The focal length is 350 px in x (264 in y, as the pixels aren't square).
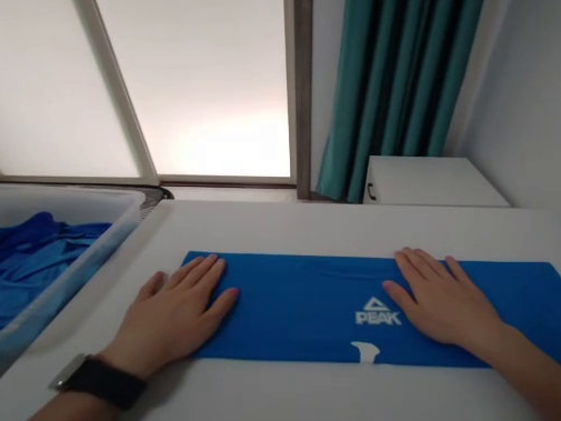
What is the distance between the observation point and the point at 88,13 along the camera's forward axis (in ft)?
4.234

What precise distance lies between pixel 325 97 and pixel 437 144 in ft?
1.721

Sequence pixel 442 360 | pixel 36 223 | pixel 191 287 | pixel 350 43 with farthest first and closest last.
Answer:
pixel 350 43 → pixel 36 223 → pixel 191 287 → pixel 442 360

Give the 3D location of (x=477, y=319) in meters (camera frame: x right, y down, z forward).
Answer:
(0.207, 0.149, 0.378)

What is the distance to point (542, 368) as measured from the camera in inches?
12.78

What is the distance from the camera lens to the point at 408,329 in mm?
406

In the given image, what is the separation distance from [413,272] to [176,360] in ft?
0.927

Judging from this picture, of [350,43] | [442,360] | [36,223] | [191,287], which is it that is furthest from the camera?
[350,43]

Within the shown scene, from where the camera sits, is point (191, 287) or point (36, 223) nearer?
point (191, 287)

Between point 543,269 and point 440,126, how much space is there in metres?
0.987

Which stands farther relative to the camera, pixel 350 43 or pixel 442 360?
pixel 350 43

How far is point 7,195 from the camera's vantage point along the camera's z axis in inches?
25.52

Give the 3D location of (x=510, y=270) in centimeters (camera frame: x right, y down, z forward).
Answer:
(30.7, 10.6, 45.8)

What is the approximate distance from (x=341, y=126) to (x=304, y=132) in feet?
0.707

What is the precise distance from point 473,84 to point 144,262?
1.460 m

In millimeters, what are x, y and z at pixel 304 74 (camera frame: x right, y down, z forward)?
(93, -729, 1306)

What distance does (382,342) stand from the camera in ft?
1.304

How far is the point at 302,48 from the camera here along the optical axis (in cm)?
121.3

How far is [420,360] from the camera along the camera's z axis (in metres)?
0.371

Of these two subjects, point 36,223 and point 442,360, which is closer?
point 442,360

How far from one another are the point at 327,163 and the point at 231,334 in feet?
4.160

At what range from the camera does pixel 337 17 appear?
40.16 inches

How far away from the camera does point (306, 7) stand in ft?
3.504
